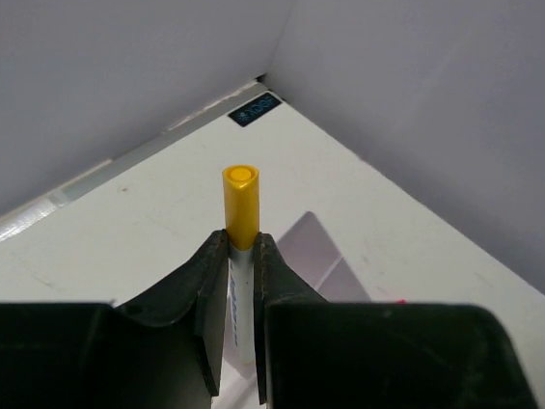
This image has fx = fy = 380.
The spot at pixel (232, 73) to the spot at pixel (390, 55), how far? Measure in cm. 23.8 cm
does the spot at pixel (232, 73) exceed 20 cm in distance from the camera yes
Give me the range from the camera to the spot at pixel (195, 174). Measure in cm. 48.7 cm
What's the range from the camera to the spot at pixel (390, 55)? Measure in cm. 55.7 cm
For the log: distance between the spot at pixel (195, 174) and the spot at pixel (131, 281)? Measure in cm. 16.5 cm
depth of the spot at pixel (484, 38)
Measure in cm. 48.1 cm
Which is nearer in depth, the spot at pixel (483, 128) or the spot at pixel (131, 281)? the spot at pixel (131, 281)
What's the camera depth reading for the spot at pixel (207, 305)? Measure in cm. 8.2 cm
